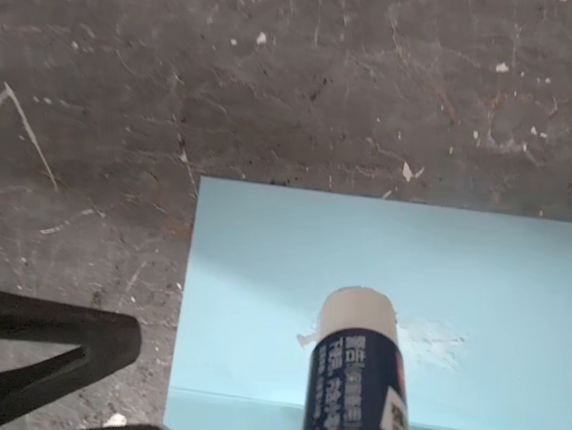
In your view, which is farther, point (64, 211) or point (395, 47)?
point (64, 211)

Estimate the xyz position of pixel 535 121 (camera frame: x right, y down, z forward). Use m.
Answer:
(0.138, -0.048, 0.243)

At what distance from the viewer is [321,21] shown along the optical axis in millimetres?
277

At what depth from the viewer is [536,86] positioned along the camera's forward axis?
24.6 centimetres

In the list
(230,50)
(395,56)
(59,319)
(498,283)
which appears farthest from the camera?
(230,50)

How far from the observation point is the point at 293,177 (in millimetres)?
268

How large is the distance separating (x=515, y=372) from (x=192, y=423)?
174 mm

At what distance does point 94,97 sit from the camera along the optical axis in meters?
0.300

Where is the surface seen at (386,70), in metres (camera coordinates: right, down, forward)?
(0.058, -0.076, 0.265)

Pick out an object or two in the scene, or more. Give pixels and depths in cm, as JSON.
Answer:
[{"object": "glue stick", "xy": [355, 405], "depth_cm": 9.8}]

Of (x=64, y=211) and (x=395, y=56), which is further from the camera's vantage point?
(x=64, y=211)

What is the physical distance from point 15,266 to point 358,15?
0.238 metres

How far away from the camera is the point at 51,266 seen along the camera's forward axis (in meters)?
0.291

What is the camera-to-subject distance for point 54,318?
0.477ft

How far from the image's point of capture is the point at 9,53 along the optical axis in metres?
0.316

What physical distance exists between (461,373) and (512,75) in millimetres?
156

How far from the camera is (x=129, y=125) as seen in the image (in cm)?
29.3

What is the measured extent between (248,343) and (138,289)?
6.9cm
